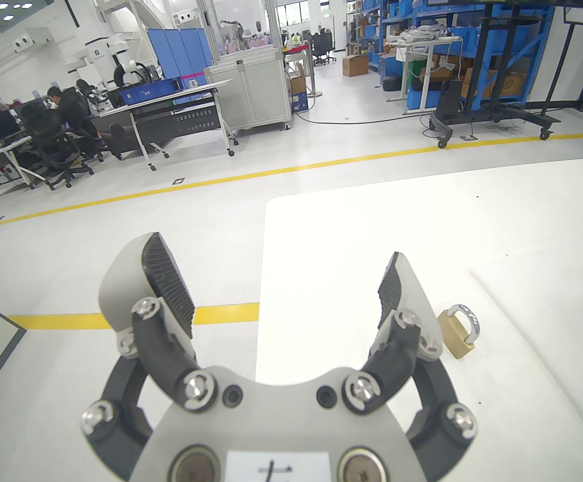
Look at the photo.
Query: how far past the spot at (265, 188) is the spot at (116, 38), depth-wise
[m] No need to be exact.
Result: Along the viewing axis, the spot at (116, 38) lies beyond the spot at (265, 188) by 0.5 m.
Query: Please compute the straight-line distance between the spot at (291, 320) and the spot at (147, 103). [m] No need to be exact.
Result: The spot at (147, 103) lies at a distance from the spot at (291, 320) of about 2.7 m.
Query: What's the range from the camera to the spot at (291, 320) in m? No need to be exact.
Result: The camera sees the spot at (291, 320) at a depth of 0.3 m.
